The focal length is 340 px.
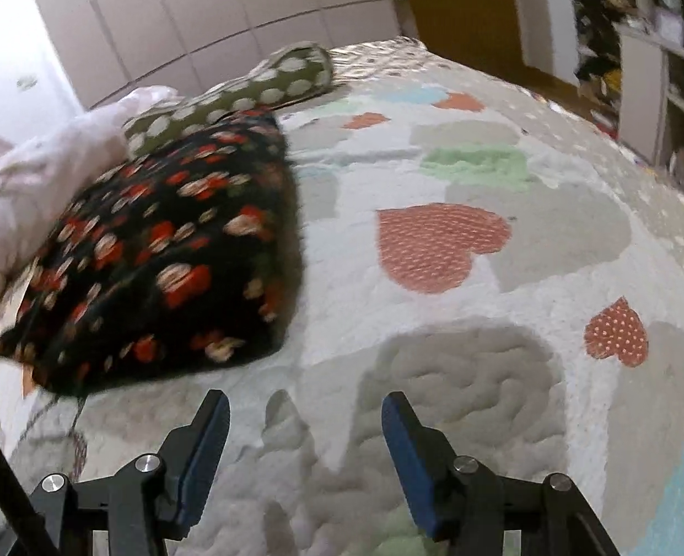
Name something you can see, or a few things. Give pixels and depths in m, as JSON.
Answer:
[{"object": "garment", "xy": [162, 266], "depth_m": 0.147}]

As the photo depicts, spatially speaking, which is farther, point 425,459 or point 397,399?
point 397,399

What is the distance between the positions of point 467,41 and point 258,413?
3.089 meters

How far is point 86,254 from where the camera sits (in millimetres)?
181

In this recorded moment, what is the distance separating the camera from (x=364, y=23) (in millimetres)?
1647

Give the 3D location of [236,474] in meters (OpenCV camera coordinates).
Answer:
(-0.047, 0.089, 0.130)

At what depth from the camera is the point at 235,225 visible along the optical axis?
16.9cm

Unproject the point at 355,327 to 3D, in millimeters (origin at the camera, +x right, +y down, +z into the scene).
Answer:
(7, 26, 180)

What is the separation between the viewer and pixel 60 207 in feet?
1.724

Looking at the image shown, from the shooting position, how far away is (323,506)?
116 mm

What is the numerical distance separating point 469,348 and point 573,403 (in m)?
0.061

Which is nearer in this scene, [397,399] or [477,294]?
[397,399]

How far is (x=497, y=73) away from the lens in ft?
7.760

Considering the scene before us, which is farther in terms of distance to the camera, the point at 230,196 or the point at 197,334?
the point at 230,196

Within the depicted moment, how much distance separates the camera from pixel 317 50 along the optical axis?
1.708ft

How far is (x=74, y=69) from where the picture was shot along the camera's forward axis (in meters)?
1.420

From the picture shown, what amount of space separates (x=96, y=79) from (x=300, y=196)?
237.7 cm

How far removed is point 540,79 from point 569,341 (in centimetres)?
307.6
